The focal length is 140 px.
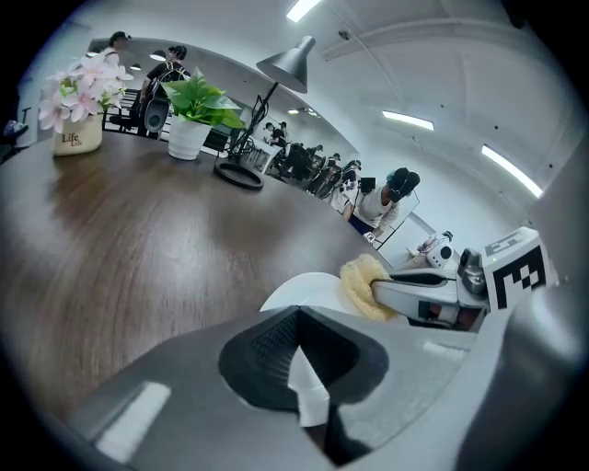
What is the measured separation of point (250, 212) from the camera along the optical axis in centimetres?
23.7

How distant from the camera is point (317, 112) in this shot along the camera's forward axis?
268.4cm

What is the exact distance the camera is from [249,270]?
14.2cm

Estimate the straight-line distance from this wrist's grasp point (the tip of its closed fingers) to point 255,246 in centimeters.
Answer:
10.0

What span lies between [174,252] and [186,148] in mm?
293

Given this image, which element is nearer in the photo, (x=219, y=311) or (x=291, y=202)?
(x=219, y=311)

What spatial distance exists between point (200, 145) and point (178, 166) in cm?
9.3

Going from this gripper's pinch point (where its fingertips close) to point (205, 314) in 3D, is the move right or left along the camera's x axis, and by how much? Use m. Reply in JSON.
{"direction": "left", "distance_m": 0.075}

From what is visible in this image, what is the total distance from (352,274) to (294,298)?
7.8 centimetres

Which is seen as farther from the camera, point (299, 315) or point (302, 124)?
point (302, 124)

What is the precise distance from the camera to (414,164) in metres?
2.586

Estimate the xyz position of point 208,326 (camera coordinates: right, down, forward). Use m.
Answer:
(-0.063, 0.064, 0.080)

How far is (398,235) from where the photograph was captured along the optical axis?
2.852 meters

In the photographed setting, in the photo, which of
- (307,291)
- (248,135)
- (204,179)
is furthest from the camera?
(248,135)

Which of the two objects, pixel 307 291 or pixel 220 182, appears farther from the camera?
pixel 220 182

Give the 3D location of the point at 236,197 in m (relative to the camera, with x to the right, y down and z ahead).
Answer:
(-0.114, -0.077, 0.249)

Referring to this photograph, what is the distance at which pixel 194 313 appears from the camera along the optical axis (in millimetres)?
81

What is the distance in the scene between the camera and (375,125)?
3198 millimetres

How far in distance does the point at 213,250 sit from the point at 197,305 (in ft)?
0.205

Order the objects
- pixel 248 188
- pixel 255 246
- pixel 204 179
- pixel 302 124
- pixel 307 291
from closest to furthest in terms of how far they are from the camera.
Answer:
1. pixel 307 291
2. pixel 255 246
3. pixel 204 179
4. pixel 248 188
5. pixel 302 124

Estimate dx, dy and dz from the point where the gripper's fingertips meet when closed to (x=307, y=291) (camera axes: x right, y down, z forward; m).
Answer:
(0.006, 0.009, 0.044)

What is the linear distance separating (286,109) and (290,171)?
7.107 feet

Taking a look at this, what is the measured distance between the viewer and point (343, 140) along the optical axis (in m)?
3.574

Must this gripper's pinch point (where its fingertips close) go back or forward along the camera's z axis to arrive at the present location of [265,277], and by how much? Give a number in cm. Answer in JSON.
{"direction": "forward", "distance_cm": 3.7}

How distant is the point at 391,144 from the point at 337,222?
435.1 centimetres

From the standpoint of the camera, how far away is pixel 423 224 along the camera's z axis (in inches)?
97.24

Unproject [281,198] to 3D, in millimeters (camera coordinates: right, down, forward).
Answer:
(-41, -111, 381)
